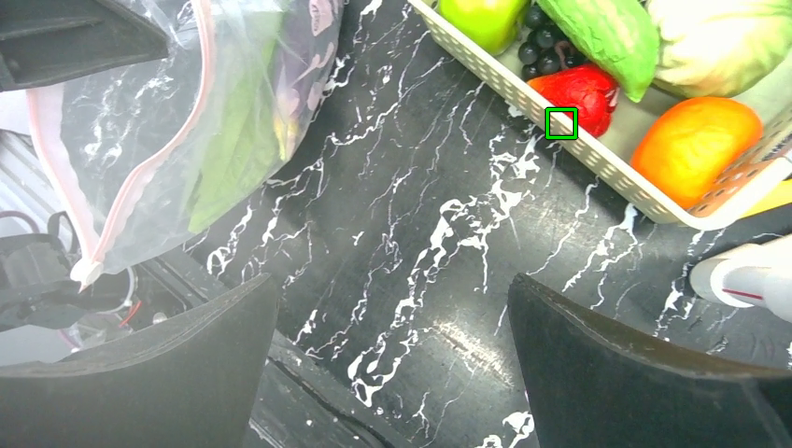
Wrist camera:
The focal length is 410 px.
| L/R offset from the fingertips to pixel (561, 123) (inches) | right: 4.9 |
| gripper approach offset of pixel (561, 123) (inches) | 6.6 |
